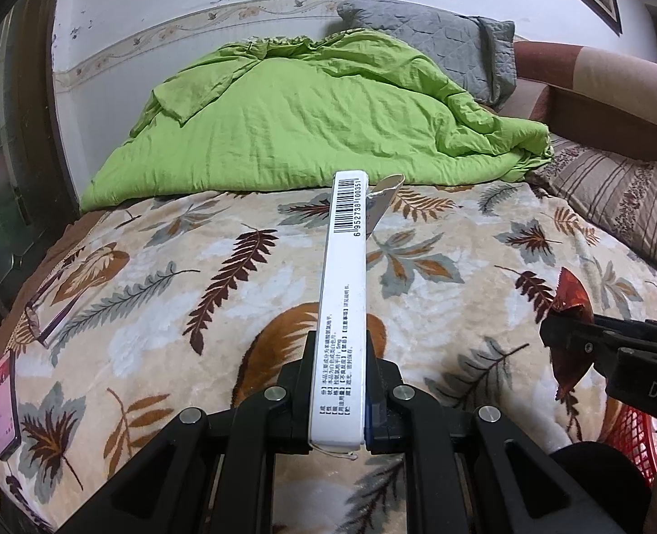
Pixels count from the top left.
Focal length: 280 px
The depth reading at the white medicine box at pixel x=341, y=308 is 82 mm.
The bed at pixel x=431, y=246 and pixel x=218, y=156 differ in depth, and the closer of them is the bed at pixel x=431, y=246.
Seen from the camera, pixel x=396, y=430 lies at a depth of 67 mm.
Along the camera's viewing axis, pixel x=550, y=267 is 313 mm out.
